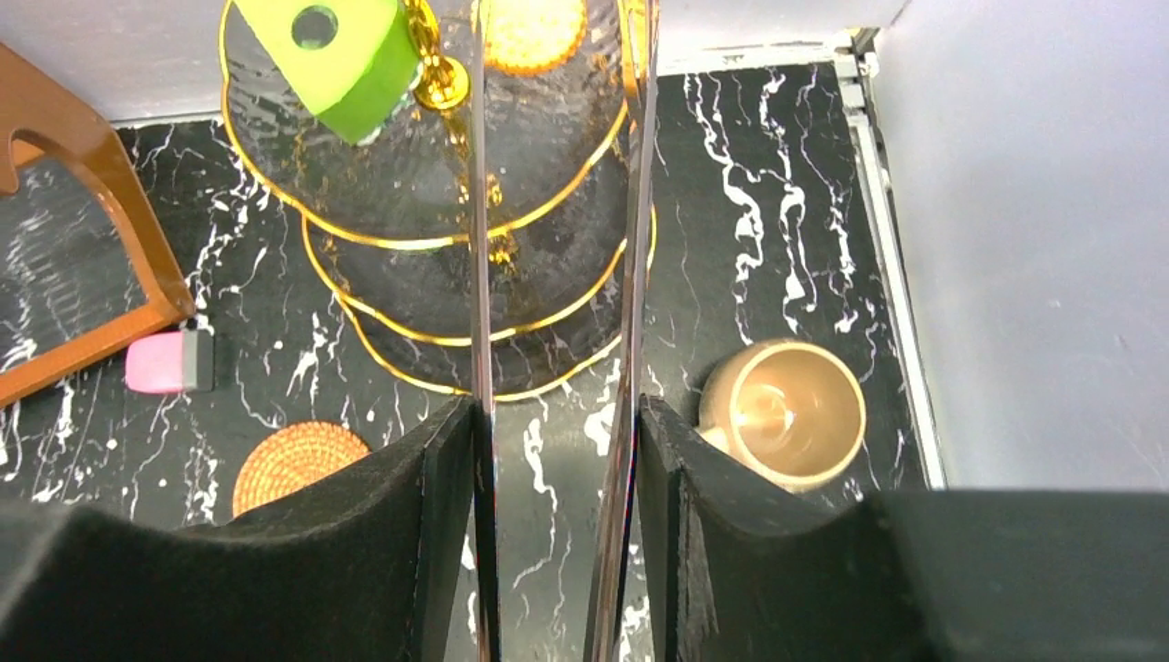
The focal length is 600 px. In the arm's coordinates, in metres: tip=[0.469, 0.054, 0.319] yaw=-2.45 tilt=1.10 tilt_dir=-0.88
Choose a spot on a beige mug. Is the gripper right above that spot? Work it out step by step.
Beige mug: at (780, 413)
Going straight down, the gripper lands at: (572, 453)
Error right in the image ~ 0.153 m
Error up in the image ~ 0.026 m
Image right, in the arm's axes = (cos(yaw), sin(yaw)) = (cos(-2.45), sin(-2.45)) = (-0.770, -0.638)
Image up, in the arm's axes = (-sin(yaw), cos(yaw)) = (0.638, -0.770)
Move = error right * image right + error up * image up = 0.153 * (-0.770, -0.638) + 0.026 * (0.638, -0.770) = (-0.101, -0.118) m
Goal = tip + move = (0.469, 0.054) + (-0.101, -0.118) = (0.368, -0.064) m
Length of the move = sqrt((-0.101)**2 + (-0.118)**2) = 0.155 m
Lined up (within 0.02 m)? 0.155 >= 0.02, so no
